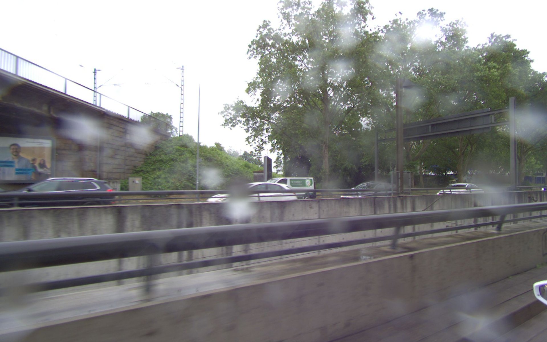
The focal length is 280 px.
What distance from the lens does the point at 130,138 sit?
23.1m

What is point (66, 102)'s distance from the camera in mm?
17858

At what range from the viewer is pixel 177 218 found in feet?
30.1

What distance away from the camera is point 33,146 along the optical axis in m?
17.2

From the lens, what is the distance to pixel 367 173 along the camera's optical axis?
52539mm

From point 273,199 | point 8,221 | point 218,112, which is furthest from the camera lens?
point 218,112

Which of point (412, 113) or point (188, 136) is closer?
point (188, 136)

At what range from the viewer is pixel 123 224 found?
840 centimetres

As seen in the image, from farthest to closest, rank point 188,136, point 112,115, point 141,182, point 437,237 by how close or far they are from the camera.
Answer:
point 188,136, point 141,182, point 112,115, point 437,237

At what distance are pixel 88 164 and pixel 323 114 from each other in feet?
70.9

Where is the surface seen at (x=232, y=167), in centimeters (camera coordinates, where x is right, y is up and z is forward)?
(-479, 56, 3075)

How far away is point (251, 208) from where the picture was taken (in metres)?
10.6

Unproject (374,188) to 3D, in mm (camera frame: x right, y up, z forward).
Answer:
(5078, -760, 14349)

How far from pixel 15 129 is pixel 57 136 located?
203 centimetres

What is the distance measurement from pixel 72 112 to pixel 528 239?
75.1 feet

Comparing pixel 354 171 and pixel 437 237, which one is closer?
pixel 437 237

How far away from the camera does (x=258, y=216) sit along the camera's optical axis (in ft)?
35.1

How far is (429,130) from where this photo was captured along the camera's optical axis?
27.7m

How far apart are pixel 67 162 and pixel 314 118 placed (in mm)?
22218

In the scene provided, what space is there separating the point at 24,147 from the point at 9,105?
8.41 feet

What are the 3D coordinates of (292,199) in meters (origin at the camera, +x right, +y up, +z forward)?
(0.67, -1.06, 11.47)

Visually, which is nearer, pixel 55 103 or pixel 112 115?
pixel 55 103

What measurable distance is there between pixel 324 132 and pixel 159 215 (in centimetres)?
2330
